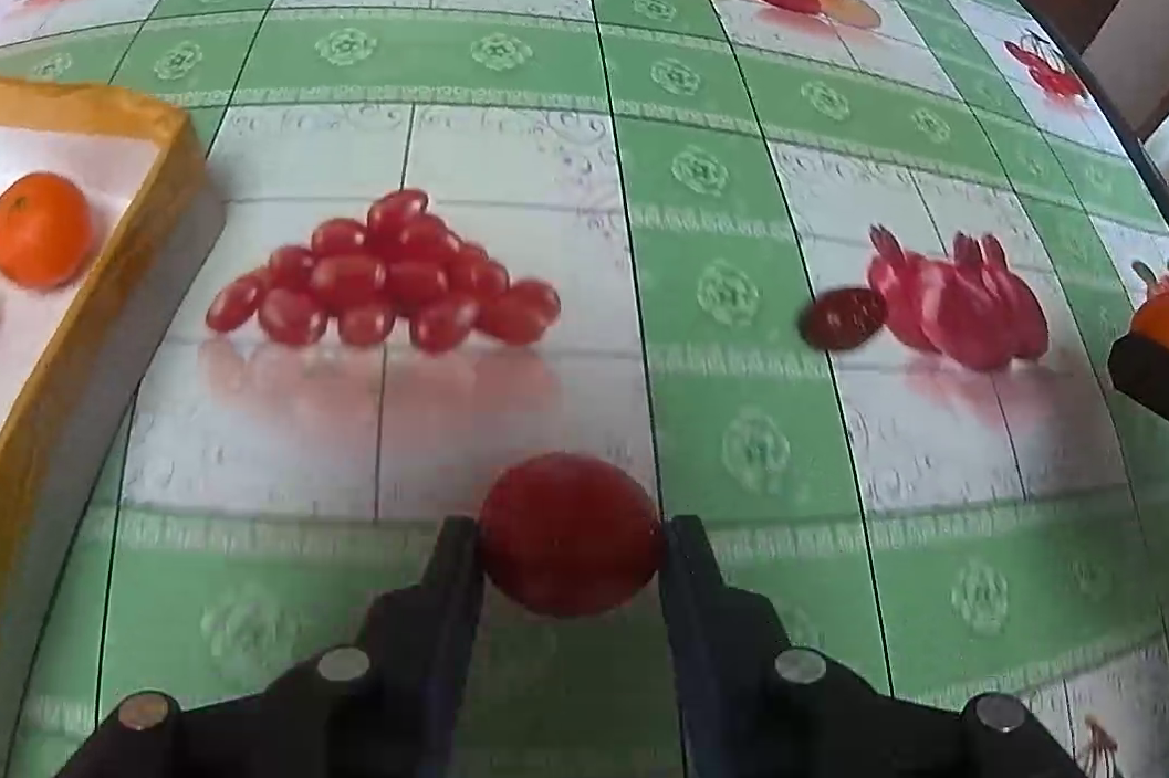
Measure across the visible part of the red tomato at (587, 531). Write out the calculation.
True size ≈ 2.9 cm
Edges: (482, 548), (660, 520)
Size in pixels = sqrt((660 - 482)^2 + (548 - 520)^2) = 180 px
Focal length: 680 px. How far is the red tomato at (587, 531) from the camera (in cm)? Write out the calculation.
Depth = focal length * true size / size in pixels = 680 * 2.9 / 180 = 11.0 cm
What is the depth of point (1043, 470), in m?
0.185
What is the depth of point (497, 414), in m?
0.166
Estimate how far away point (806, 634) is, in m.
0.150
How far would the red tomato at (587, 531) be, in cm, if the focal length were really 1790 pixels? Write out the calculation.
Depth = focal length * true size / size in pixels = 1790 * 2.9 / 180 = 28.8 cm
